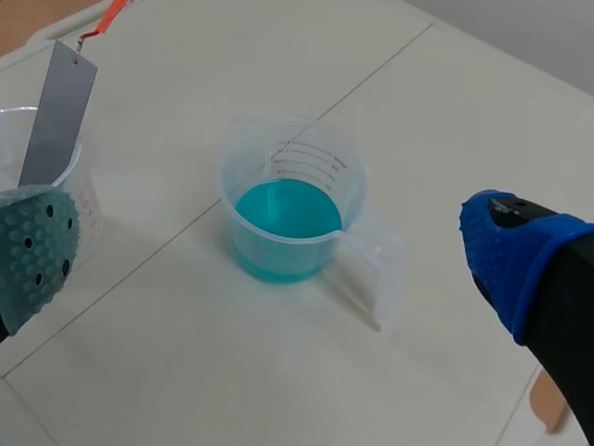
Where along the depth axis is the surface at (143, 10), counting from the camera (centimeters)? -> Approx. 49.5 cm
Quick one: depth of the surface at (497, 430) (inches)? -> Approx. 11.8 in
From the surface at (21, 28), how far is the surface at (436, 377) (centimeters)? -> Approx. 86.3 cm
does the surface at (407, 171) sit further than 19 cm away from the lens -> Yes
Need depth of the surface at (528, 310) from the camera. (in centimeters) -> Approx. 9.3 cm
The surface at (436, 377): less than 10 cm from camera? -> No
